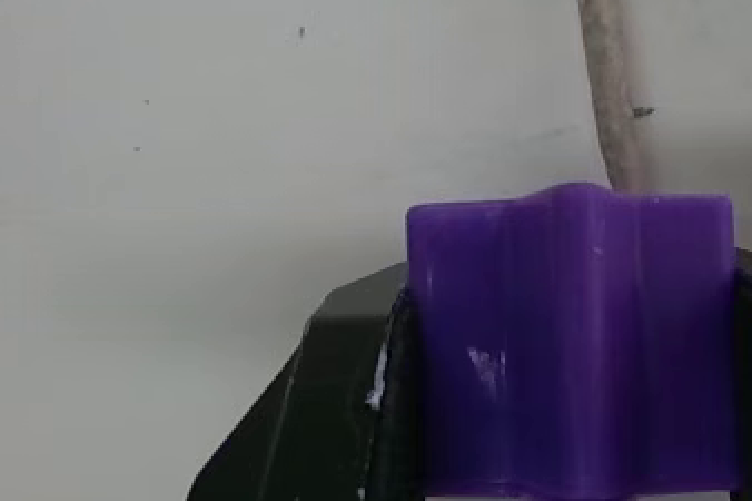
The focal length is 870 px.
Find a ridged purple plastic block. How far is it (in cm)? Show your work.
Location: (577, 301)
Opposite edges: (424, 353), (731, 350)
Apparent size = sqrt((731 - 424)**2 + (353 - 350)**2) = 307 px
Actual size ~ 2.9 cm
Distance = focal length * actual size / apparent size = 870 * 2.9 / 307 = 8.2 cm
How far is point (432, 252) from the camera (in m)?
0.085
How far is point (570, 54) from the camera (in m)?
0.109
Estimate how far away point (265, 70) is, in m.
0.114
